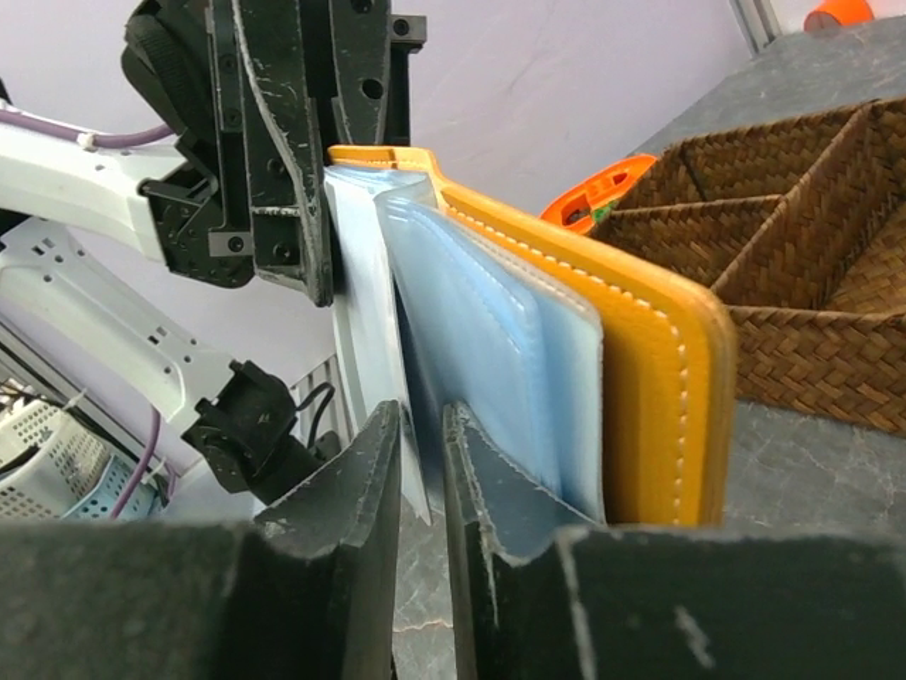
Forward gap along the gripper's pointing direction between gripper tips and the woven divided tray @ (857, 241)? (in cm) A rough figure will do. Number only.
22
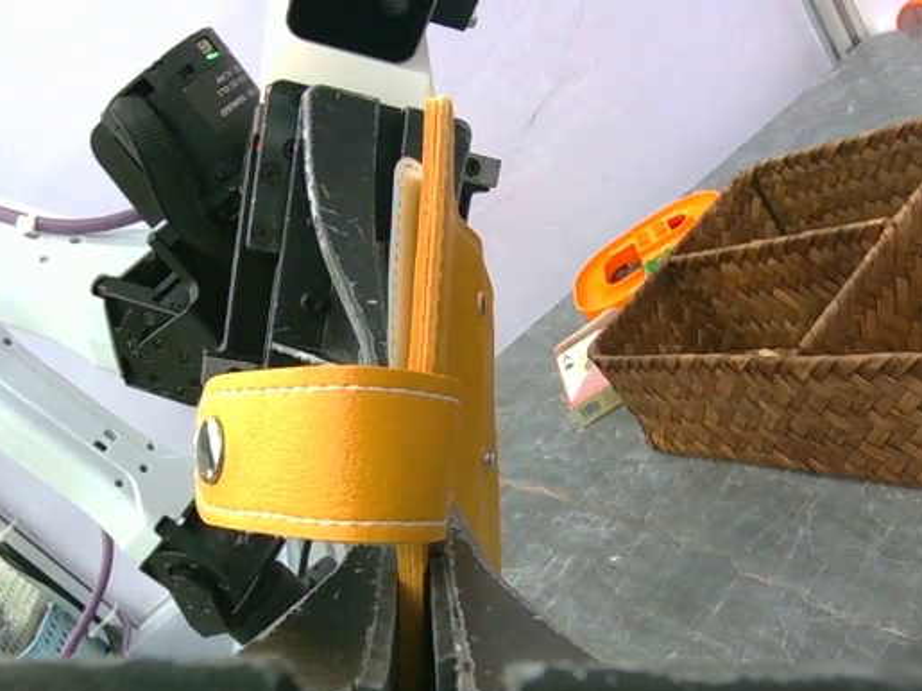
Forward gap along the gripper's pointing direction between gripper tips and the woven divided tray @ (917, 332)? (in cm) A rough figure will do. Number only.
19
